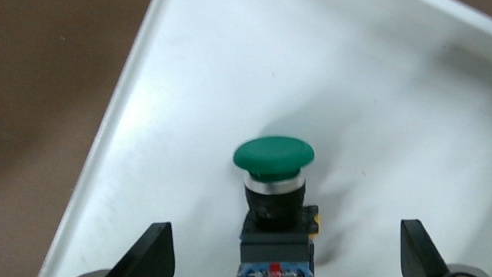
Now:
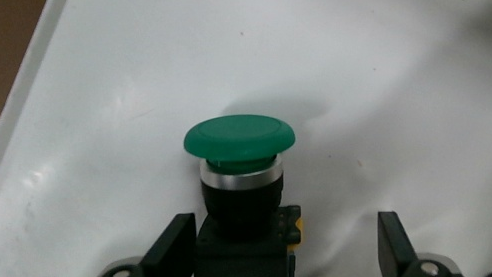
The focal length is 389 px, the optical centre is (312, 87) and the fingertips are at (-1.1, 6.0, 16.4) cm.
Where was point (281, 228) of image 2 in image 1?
[303, 222]
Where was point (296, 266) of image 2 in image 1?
[315, 251]
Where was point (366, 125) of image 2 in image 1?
[372, 140]
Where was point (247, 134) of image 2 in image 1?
[279, 152]
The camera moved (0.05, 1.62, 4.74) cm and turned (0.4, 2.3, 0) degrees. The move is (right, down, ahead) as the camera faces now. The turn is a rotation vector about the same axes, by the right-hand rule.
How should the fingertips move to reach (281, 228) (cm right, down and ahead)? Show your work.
Match in image 1: (303, 222)
Lens distortion: small
Without the rotation = (303, 222) rotated by (-0.4, -2.3, 0) degrees = (287, 225)
Parallax in x = 287 - 281 = 6 px, too small to triangulate
Estimated depth ≈ 14.8 cm
Right of the camera = (x - centre x) × depth / focal length = (281 - 312) × 14.8 / 389 = -1.2 cm
Down from the camera = (y - centre y) × depth / focal length = (228 - 87) × 14.8 / 389 = 5.4 cm
Offset = (right, down, depth) - fingertips = (-1.2, 5.4, 14.8) - (-1.1, 6.0, 16.4) = (-0.1, -0.6, -1.6) cm
If I closed now, would that point be between the fingertips? yes
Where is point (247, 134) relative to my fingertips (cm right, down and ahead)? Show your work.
Match in image 1: (279, 152)
Lens distortion: small
Without the rotation = (279, 152) rotated by (-0.4, -2.3, 0) degrees = (263, 155)
Parallax in y = 155 - 134 = 21 px
Pixels from centre = 155 - 87 = 68 px
Depth = (focal length × move down - pixels from centre × move ahead) / parallax = (389 × 1.62 - 68 × 4.74) / 21 = (630.18 - 322.32) / 21 = 307.86 / 21 = 14.7 cm
Right of the camera = (x - centre x) × depth / focal length = (247 - 312) × 14.7 / 389 = -2.5 cm
Down from the camera = (y - centre y) × depth / focal length = (134 - 87) × 14.7 / 389 = 1.8 cm
Offset = (right, down, depth) - fingertips = (-2.5, 1.8, 14.7) - (-1.1, 6.0, 16.4) = (-1.4, -4.2, -1.7) cm
If I closed now, would that point be between the fingertips? no
